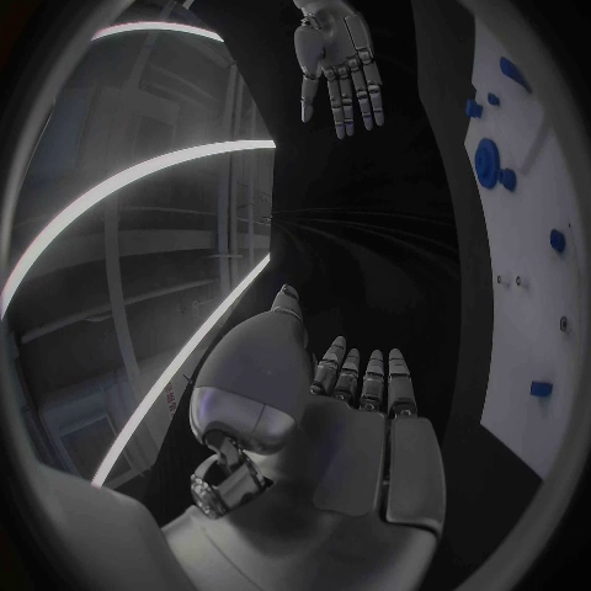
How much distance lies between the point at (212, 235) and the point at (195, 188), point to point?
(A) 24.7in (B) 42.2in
A
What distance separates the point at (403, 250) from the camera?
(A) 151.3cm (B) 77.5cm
B
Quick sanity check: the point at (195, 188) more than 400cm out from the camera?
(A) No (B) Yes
A
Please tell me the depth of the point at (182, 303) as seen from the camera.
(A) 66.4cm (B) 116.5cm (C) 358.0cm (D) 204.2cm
D
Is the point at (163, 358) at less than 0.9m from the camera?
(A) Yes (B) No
B
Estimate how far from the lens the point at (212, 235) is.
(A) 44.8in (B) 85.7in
B
